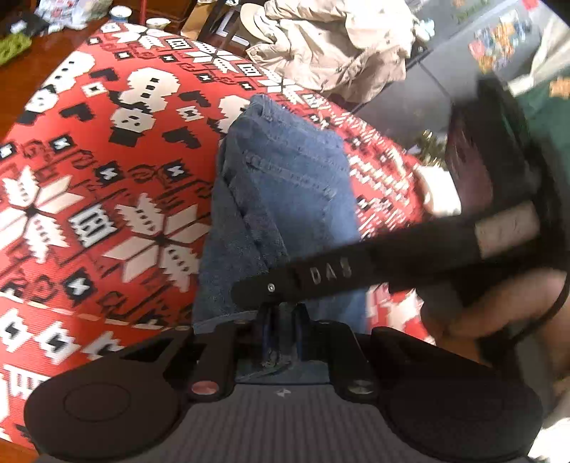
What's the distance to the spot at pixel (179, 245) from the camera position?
0.217 m
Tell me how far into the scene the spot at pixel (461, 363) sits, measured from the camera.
0.061 m
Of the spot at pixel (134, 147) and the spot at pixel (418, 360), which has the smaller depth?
The spot at pixel (418, 360)
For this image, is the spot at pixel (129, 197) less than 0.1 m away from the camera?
No
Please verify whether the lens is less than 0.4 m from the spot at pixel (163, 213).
Yes
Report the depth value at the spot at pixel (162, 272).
0.201 m
